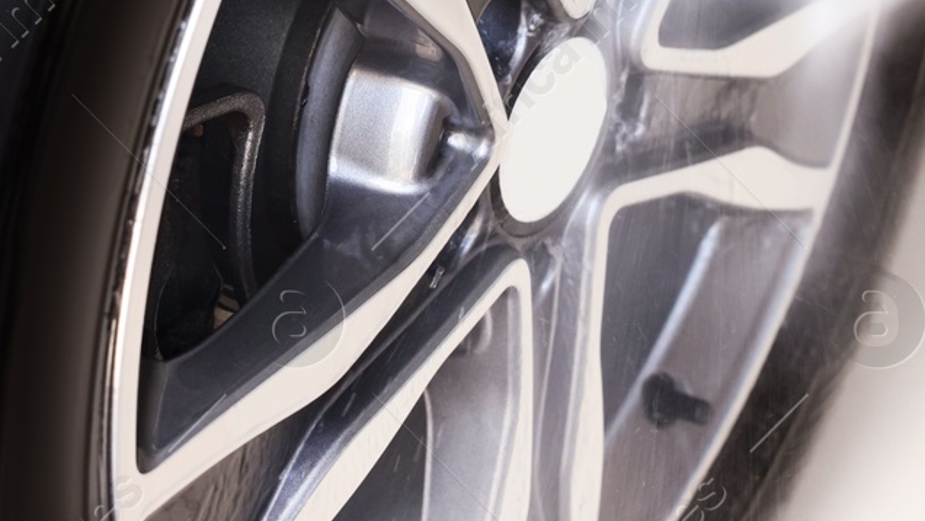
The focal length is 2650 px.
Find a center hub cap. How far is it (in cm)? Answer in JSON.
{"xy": [553, 130], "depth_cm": 90.5}
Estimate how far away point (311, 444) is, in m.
0.86
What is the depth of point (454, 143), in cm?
86.7
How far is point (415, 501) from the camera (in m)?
0.93
